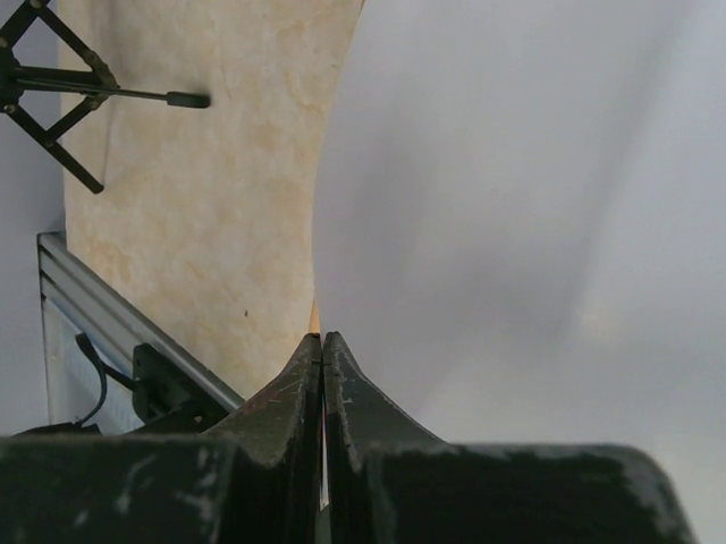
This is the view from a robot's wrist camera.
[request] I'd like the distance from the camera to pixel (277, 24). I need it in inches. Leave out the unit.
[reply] 9.4
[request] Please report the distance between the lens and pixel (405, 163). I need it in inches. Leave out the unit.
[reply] 7.9
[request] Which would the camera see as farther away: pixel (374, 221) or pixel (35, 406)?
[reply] pixel (35, 406)
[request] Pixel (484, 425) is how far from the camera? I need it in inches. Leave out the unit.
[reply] 8.1
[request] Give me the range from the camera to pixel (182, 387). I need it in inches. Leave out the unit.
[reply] 13.7
